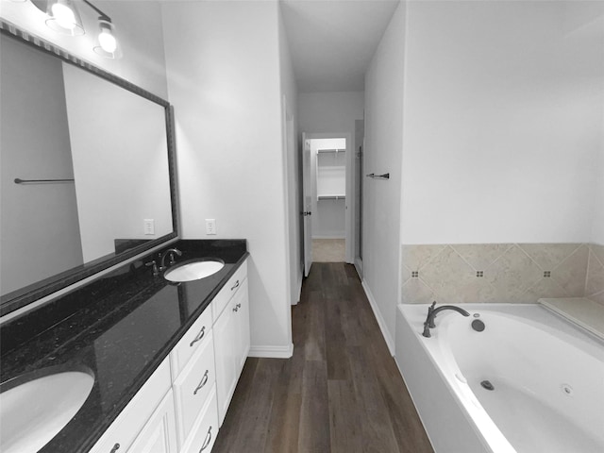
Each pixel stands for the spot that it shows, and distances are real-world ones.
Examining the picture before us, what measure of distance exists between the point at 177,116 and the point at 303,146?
1942 mm

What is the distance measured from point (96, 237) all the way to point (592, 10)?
3217 millimetres

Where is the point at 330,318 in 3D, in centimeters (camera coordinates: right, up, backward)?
(30, -95, -298)

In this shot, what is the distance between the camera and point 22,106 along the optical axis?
107 cm

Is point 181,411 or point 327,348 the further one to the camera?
point 327,348

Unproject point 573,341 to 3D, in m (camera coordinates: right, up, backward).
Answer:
(1.60, -0.68, -1.71)

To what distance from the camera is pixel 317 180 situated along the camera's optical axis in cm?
667

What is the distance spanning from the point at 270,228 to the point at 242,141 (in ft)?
2.21

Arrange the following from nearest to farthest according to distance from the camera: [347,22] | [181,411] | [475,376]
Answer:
[181,411] < [475,376] < [347,22]

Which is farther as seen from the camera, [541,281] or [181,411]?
[541,281]

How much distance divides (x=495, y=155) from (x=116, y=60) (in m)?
2.47

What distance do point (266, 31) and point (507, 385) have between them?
2.84 meters

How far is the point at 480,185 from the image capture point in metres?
2.07

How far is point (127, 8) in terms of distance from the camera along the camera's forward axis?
1666 millimetres

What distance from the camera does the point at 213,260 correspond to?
6.77ft

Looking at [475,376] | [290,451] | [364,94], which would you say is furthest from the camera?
[364,94]

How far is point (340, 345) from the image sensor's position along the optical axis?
2494 millimetres

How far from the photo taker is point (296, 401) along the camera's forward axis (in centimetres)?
188

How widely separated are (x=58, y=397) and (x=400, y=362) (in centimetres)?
201

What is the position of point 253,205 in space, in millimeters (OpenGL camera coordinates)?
(-364, 159, -2172)

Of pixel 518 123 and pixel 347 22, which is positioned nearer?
pixel 518 123

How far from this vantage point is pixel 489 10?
1.93 metres

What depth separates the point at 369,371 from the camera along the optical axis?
2168 mm
